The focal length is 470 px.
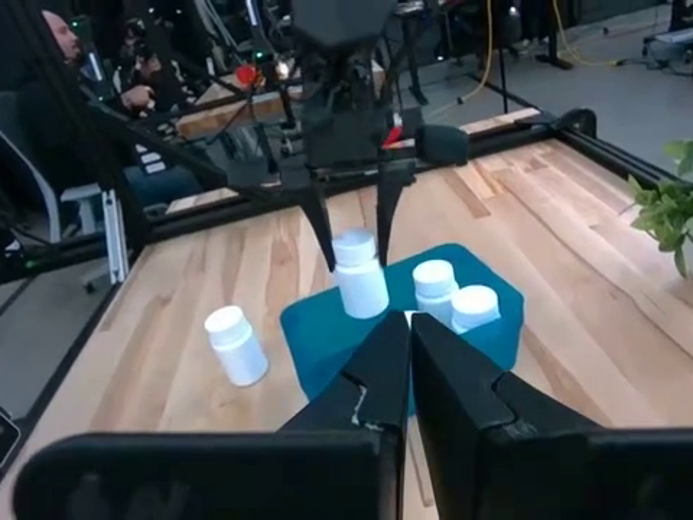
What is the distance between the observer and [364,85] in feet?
1.077

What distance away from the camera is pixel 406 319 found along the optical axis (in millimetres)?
99

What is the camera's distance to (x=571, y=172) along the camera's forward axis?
66.2cm

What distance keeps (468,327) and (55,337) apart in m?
2.489

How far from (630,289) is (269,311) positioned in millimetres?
384

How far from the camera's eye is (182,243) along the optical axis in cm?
79.6

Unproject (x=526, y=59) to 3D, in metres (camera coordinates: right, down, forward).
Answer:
(1.836, -2.041, 4.664)

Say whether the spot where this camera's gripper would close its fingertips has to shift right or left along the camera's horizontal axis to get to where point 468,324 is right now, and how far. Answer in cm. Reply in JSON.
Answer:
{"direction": "right", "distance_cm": 7.8}

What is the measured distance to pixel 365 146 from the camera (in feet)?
1.045

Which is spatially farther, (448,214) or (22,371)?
(22,371)

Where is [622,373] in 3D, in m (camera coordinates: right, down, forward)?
(0.219, 0.090, 0.358)

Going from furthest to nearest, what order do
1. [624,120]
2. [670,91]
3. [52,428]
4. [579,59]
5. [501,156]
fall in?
[579,59] → [670,91] → [624,120] → [501,156] → [52,428]

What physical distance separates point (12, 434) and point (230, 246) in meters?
0.362

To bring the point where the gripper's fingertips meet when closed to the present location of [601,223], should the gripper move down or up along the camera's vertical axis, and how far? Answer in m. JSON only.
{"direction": "up", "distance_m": 0.061}

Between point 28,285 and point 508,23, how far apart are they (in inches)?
168.65

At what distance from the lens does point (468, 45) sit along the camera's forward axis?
14.166 ft

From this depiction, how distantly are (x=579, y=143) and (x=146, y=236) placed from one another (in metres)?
0.725

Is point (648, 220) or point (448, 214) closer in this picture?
point (648, 220)

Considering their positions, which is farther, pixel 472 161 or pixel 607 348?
pixel 472 161

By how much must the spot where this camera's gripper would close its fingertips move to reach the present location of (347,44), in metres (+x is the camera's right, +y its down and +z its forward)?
(-0.016, -0.149, 0.176)

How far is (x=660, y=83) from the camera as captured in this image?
322.2cm

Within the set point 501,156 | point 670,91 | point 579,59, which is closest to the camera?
point 501,156

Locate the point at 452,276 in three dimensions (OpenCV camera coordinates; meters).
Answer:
(0.093, 0.014, 0.409)

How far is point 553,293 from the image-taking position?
0.457 m

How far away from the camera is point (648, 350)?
369 millimetres

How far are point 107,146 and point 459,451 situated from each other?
800 millimetres

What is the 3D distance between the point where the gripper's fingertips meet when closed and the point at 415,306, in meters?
0.364
